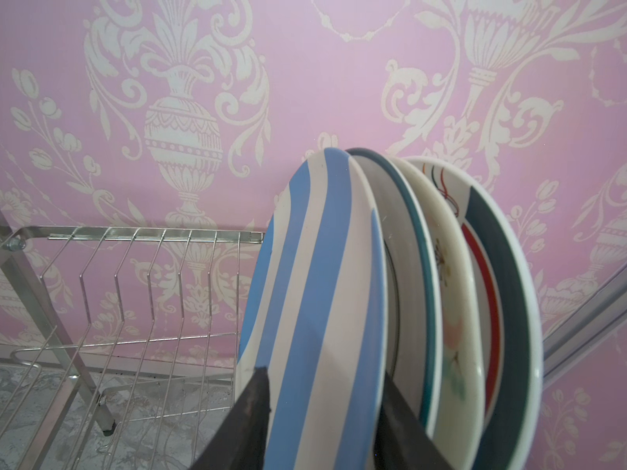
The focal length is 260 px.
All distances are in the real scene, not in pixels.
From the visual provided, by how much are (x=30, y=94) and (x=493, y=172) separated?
0.486m

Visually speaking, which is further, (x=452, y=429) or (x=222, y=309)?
(x=222, y=309)

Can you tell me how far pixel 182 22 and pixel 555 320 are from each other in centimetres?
63.1

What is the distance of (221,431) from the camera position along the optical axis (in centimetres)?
6.6

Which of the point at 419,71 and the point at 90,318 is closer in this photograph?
the point at 419,71

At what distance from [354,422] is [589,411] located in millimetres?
570

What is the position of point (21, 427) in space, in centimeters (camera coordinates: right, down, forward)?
(-41.5, 25.6, 38.9)

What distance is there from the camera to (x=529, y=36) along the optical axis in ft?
0.731

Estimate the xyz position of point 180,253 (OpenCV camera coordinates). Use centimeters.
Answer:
(-18.2, 2.3, 36.7)

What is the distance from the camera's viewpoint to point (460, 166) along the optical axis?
290 millimetres

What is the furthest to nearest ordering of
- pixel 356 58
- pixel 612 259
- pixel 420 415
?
pixel 612 259 → pixel 356 58 → pixel 420 415

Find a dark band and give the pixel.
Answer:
[510, 285]

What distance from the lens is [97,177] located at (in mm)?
308

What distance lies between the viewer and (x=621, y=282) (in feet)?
1.189

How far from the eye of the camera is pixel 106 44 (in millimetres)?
237

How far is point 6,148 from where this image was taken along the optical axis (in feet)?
0.956

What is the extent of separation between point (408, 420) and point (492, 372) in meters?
0.053

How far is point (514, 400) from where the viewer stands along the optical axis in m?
0.092
